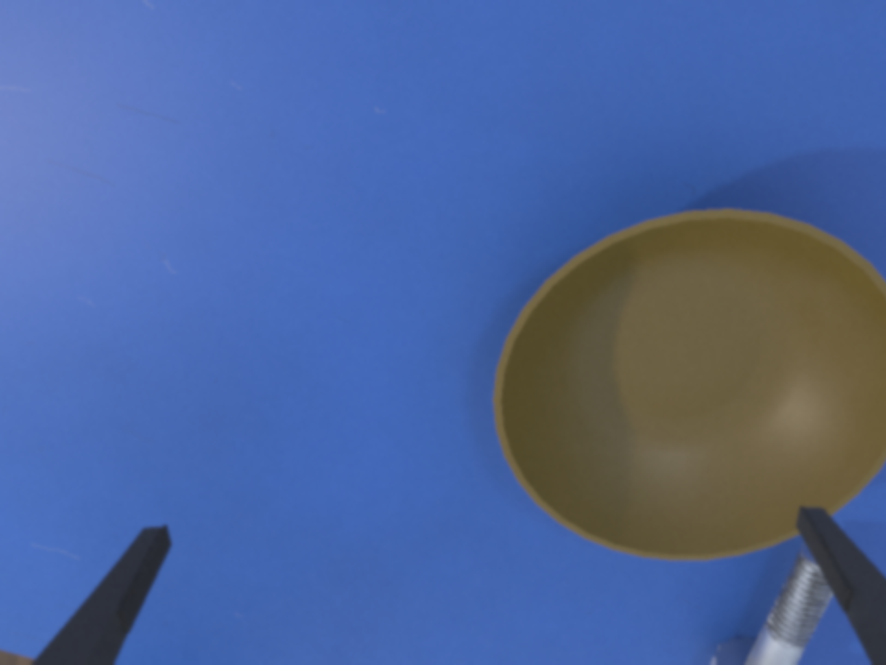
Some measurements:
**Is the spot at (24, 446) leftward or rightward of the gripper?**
Pretty sure it's left.

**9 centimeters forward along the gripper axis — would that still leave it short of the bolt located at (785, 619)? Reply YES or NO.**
YES

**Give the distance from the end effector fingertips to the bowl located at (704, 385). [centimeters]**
That's about 22.1 centimeters.

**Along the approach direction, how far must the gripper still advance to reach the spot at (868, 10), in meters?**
That'd be 0.181 meters.

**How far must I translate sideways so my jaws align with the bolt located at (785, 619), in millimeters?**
Close to 138 millimeters right.

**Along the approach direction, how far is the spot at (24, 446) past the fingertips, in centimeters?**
Roughly 21.0 centimeters.

